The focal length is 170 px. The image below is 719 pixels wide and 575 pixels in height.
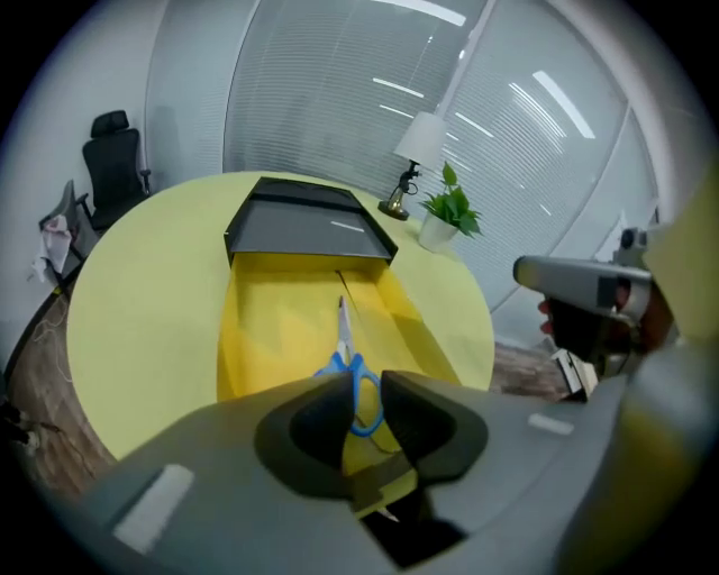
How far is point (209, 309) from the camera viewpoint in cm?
15.6

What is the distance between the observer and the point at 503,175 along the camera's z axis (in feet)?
2.041

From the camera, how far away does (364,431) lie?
0.390 ft

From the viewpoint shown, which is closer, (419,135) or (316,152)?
(419,135)

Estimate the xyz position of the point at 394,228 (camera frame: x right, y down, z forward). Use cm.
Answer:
(10.4, -18.5, 51.4)

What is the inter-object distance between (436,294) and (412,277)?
59mm

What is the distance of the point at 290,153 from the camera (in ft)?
2.308

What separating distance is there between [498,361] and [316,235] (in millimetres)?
1982

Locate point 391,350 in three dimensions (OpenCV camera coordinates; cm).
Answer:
(3.5, 7.7, 19.5)

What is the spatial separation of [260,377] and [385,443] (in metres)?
0.127

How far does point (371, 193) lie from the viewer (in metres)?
0.813

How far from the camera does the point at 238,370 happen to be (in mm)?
125

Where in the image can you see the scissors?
(357, 382)

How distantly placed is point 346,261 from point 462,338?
231mm

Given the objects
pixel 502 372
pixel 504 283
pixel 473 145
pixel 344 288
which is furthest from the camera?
pixel 502 372

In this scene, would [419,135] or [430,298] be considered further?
[419,135]

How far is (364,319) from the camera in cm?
21.4

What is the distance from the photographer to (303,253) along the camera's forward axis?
18.4 centimetres
